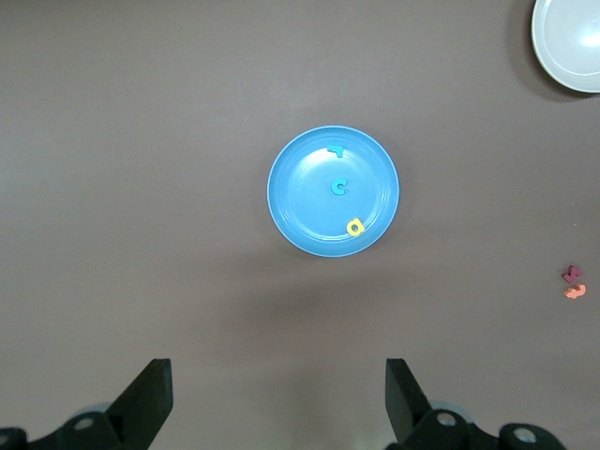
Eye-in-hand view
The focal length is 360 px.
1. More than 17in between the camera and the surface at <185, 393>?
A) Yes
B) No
A
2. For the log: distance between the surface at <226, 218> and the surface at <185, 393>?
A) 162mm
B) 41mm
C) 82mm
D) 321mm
D
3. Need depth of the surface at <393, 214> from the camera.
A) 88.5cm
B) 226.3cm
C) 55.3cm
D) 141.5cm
C
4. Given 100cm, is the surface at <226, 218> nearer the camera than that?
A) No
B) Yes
B
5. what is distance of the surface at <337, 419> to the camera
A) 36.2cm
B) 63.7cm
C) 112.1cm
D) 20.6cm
B
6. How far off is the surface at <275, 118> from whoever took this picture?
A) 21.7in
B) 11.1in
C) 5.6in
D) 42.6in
A
